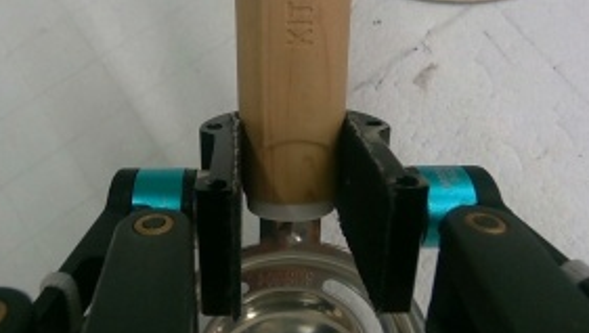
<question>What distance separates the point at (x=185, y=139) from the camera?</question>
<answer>It's roughly 5.6 inches from the lens.</answer>
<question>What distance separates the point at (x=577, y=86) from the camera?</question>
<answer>It's roughly 6.6 inches from the lens.</answer>
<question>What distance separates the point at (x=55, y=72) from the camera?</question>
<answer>It's roughly 5.6 inches from the lens.</answer>
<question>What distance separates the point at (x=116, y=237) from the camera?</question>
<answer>It's roughly 2.5 inches from the lens.</answer>
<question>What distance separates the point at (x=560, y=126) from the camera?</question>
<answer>It's roughly 6.4 inches from the lens.</answer>
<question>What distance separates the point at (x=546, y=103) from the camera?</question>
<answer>It's roughly 6.5 inches from the lens.</answer>
